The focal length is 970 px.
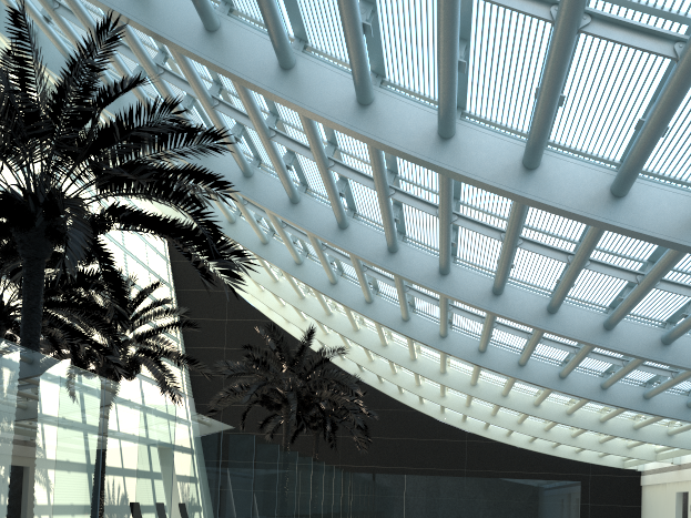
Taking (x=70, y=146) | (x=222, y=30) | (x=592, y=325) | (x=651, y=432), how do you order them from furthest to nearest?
(x=651, y=432) → (x=592, y=325) → (x=222, y=30) → (x=70, y=146)

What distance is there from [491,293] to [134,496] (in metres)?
7.48

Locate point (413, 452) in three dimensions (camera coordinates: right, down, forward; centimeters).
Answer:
(288, 808, 4025)

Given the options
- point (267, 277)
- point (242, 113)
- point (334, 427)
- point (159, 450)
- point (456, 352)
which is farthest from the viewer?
point (334, 427)

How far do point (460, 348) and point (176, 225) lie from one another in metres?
12.1

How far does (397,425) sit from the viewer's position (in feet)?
133

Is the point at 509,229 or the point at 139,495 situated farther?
the point at 509,229

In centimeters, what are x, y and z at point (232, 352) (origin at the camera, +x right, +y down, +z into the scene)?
(-493, 402, 4208)

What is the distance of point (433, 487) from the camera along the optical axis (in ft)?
126

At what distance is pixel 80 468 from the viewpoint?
9.65 meters

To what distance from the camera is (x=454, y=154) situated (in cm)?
1068

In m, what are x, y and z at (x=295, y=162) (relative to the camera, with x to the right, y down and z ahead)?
(-0.81, -1.51, 16.24)

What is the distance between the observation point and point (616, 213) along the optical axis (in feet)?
34.0

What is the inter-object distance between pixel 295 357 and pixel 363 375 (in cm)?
1180

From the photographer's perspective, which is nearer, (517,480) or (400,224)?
(400,224)

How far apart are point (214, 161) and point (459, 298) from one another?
4.92m

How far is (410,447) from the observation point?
40.3 meters

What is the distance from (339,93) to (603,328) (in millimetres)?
7296

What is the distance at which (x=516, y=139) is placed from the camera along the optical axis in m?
10.8

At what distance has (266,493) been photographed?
19903 millimetres

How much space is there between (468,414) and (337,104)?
80.2 feet

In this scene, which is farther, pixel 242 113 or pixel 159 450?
pixel 242 113

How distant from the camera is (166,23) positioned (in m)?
11.4
